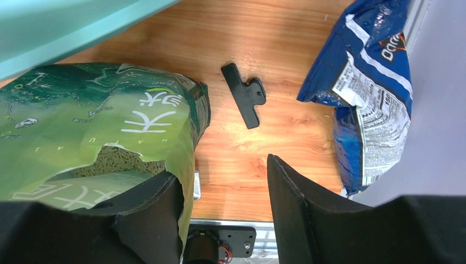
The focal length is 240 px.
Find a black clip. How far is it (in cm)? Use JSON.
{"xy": [244, 102], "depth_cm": 34.0}
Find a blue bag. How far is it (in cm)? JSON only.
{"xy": [368, 93], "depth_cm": 21.3}
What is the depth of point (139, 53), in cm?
31.4
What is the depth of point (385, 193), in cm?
41.4
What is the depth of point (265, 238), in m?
0.457
